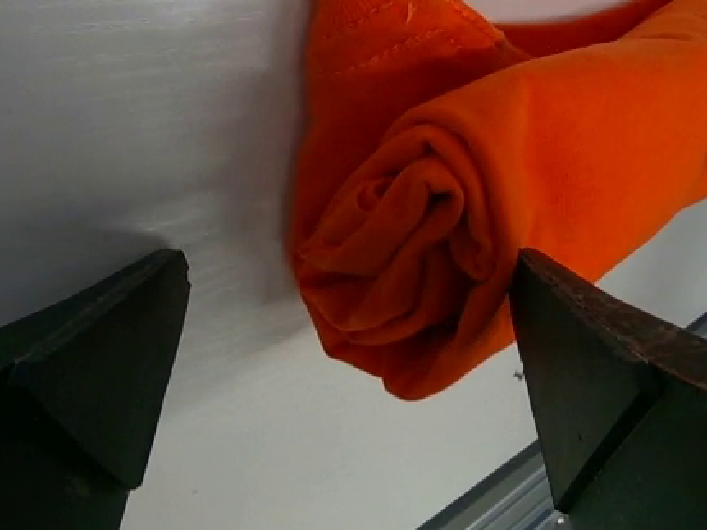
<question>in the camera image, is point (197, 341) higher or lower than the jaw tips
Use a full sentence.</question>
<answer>In the camera image, point (197, 341) appears lower than the jaw tips.</answer>
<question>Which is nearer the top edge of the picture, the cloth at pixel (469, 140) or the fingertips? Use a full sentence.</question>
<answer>The cloth at pixel (469, 140) is nearer the top of the picture than the fingertips.</answer>
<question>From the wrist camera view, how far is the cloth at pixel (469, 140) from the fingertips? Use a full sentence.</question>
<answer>The cloth at pixel (469, 140) lies roughly 1.5in from the fingertips.</answer>
